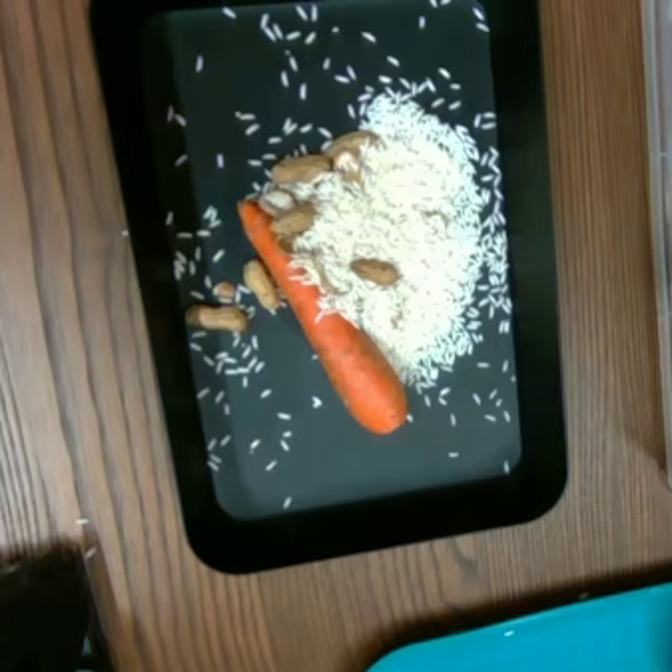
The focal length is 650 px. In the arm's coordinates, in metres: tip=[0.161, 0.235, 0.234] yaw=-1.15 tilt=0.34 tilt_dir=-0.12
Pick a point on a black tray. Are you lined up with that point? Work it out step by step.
Black tray: at (361, 491)
Going straight down, the gripper lands at: (310, 351)
Error right in the image ≈ 0.026 m
Error up in the image ≈ -0.076 m
Image right, in the arm's axes = (cos(yaw), sin(yaw)) = (cos(-1.15), sin(-1.15)) = (0.408, -0.913)
Image up, in the arm's axes = (-sin(yaw), cos(yaw)) = (0.913, 0.408)
Move = error right · image right + error up · image up = 0.026 · (0.408, -0.913) + (-0.076) · (0.913, 0.408) = (-0.059, -0.055) m
New position = tip + move = (0.161, 0.235) + (-0.059, -0.055) = (0.102, 0.180) m
Length of the move = √((-0.059)² + (-0.055)²) = 0.081 m
Lined up (within 0.02 m)? 0.081 ≥ 0.02, so no
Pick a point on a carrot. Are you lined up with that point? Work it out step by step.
Carrot: at (357, 367)
Going straight down, the gripper lands at: (310, 351)
Error right in the image ≈ 0.021 m
Error up in the image ≈ -0.005 m
Image right, in the arm's axes = (cos(yaw), sin(yaw)) = (cos(-1.15), sin(-1.15)) = (0.408, -0.913)
Image up, in the arm's axes = (-sin(yaw), cos(yaw)) = (0.913, 0.408)
Move = error right · image right + error up · image up = 0.021 · (0.408, -0.913) + (-0.005) · (0.913, 0.408) = (0.004, -0.021) m
New position = tip + move = (0.161, 0.235) + (0.004, -0.021) = (0.165, 0.214) m
Length of the move = √(0.004² + (-0.021)²) = 0.021 m
Lined up (within 0.02 m)? 0.021 ≥ 0.02, so no
